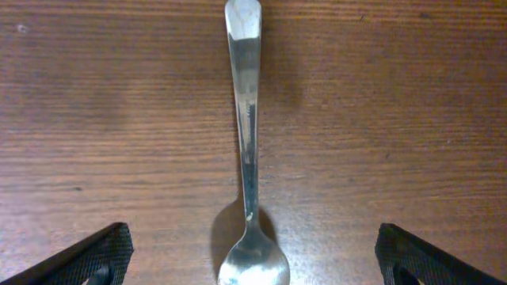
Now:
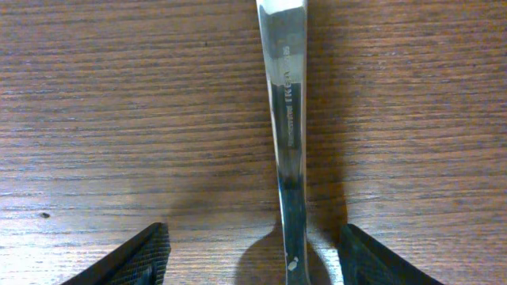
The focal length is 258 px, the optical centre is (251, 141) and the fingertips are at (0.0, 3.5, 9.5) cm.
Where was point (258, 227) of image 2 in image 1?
[227, 196]
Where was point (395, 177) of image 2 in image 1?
[314, 164]
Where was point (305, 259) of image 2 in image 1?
[257, 213]
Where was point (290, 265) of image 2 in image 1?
[248, 217]
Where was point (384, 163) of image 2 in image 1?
[307, 155]
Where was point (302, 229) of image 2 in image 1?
[255, 193]
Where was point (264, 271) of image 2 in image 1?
[232, 227]
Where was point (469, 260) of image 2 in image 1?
[358, 216]
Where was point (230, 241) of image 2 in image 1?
[208, 206]
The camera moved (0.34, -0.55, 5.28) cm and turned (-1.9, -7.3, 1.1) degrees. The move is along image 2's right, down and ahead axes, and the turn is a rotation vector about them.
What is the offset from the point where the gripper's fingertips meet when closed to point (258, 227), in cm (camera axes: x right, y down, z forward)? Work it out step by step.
Same point in image 1: (227, 196)
Lens distortion: small
With the camera's turn undone = (227, 196) rotated by (1.9, 7.3, -1.1) degrees = (261, 187)
Parallax in y = 187 - 227 = -40 px
Pixels from centre = 187 - 141 = 46 px
Depth = (focal length · move down - pixels from centre · move ahead) / parallax = (258 · (-0.55) - 46 · 5.28) / (-40) = (-141.9 - 242.88) / (-40) = -384.78 / (-40) = 9.6 cm
Right of the camera = (x - centre x) · depth / focal length = (258 - 251) · 9.6 / 258 = 0.3 cm
Down from the camera = (y - centre y) · depth / focal length = (227 - 141) · 9.6 / 258 = 3.2 cm
Offset = (right, down, depth) - fingertips = (0.3, 3.2, 9.6) - (0.0, 3.5, 9.5) = (0.3, -0.3, 0.1) cm
If I closed now, would that point be between the fingertips? yes
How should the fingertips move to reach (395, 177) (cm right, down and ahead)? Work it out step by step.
Same point in image 1: (314, 164)
Lens distortion: small
With the camera's turn undone = (314, 164) rotated by (1.9, 7.3, -1.1) degrees = (350, 155)
Parallax in x = 350 - 395 = -45 px
Pixels from centre = 350 - 251 = 99 px
Depth = (focal length · move right - pixels from centre · move ahead) / parallax = (258 · 0.34 - 99 · 5.28) / (-45) = (87.72 - 522.72) / (-45) = -435 / (-45) = 9.7 cm
Right of the camera = (x - centre x) · depth / focal length = (395 - 251) · 9.7 / 258 = 5.4 cm
Down from the camera = (y - centre y) · depth / focal length = (177 - 141) · 9.7 / 258 = 1.4 cm
Offset = (right, down, depth) - fingertips = (5.4, 1.4, 9.7) - (0.0, 3.5, 9.5) = (5.4, -2.1, 0.2) cm
If I closed now, would that point be between the fingertips? no
